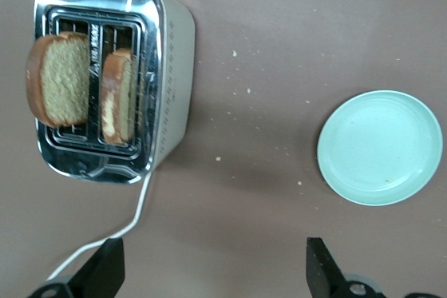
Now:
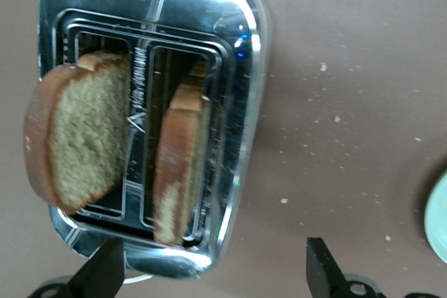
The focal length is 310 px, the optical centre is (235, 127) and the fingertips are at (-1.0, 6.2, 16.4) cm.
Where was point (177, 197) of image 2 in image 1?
[114, 100]
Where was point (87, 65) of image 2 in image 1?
[63, 35]
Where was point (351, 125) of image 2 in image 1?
[259, 95]
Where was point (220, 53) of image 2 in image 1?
[140, 25]
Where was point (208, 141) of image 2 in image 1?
[138, 80]
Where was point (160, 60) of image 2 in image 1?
[110, 37]
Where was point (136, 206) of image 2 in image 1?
[95, 129]
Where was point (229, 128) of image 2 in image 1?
[149, 69]
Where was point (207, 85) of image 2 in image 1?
[134, 44]
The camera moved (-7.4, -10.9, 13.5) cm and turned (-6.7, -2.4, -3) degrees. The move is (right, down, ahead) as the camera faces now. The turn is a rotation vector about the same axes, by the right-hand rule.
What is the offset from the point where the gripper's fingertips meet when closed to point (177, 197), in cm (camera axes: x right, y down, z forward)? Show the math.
In image 1: (114, 100)
Lens distortion: small
With the camera's turn undone = (114, 100) rotated by (6.7, 2.4, 3) degrees = (129, 58)
Parallax in y = 58 - 197 = -139 px
Pixels from centre = 58 - 127 = -69 px
Depth = (focal length × move down - pixels from centre × move ahead) / parallax = (310 × (-10.9) - (-69) × 13.5) / (-139) = (-3379 - (-931.5)) / (-139) = -2447.5 / (-139) = 17.6 cm
Right of the camera = (x - centre x) × depth / focal length = (177 - 235) × 17.6 / 310 = -3.3 cm
Down from the camera = (y - centre y) × depth / focal length = (197 - 127) × 17.6 / 310 = 4.0 cm
From the fingertips = (right, down, depth) - fingertips = (-3.3, 4.0, 17.6) - (-1.0, 6.2, 16.4) = (-2.3, -2.2, 1.2) cm
If I closed now, would that point be between the fingertips? no
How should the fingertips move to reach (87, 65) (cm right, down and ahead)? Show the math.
In image 1: (63, 35)
Lens distortion: small
With the camera's turn undone = (63, 35) rotated by (6.7, 2.4, 3) degrees = (79, -12)
Parallax in y = -12 - 65 = -77 px
Pixels from centre = -12 - 127 = -139 px
Depth = (focal length × move down - pixels from centre × move ahead) / parallax = (310 × (-10.9) - (-139) × 13.5) / (-77) = (-3379 - (-1876.5)) / (-77) = -1502.5 / (-77) = 19.5 cm
Right of the camera = (x - centre x) × depth / focal length = (87 - 235) × 19.5 / 310 = -9.3 cm
Down from the camera = (y - centre y) × depth / focal length = (65 - 127) × 19.5 / 310 = -3.9 cm
From the fingertips = (right, down, depth) - fingertips = (-9.3, -3.9, 19.5) - (-1.0, 6.2, 16.4) = (-8.3, -10.1, 3.1) cm
If I closed now, would that point be between the fingertips? no
